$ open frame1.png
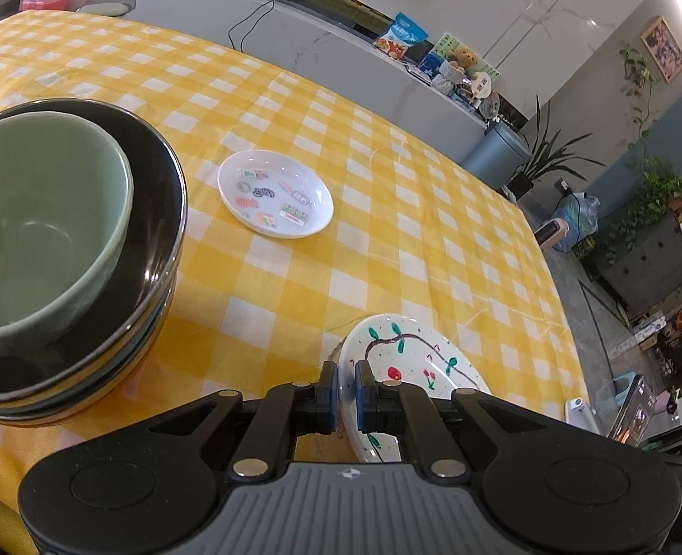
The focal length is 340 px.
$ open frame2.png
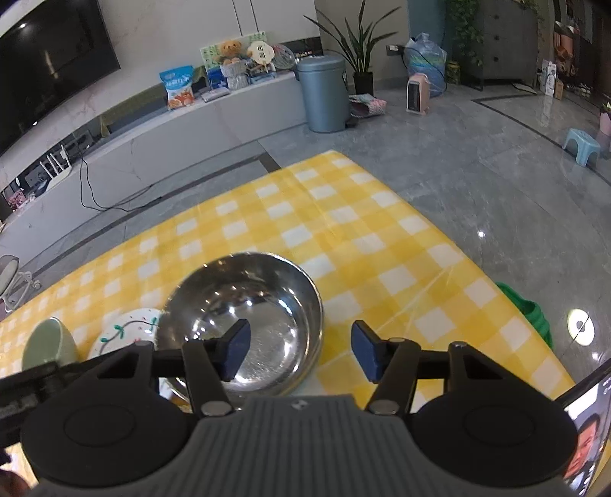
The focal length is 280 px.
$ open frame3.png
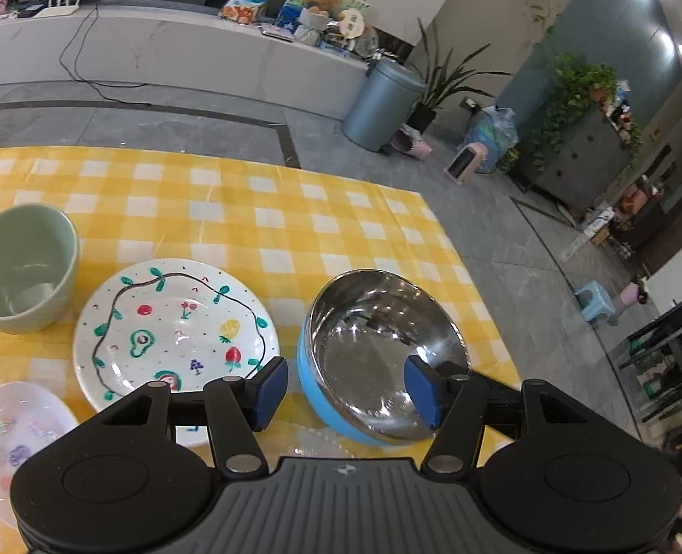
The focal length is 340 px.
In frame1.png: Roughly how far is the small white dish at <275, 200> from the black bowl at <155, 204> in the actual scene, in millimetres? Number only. 158
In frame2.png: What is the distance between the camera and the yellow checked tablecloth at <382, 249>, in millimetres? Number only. 298
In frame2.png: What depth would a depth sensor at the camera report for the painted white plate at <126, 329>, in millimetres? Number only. 271
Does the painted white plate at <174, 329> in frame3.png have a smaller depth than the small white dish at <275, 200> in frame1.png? yes
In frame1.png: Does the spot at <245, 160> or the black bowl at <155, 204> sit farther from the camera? spot at <245, 160>
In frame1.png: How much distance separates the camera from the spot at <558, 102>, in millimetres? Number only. 1568
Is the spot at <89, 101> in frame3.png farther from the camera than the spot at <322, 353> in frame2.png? yes
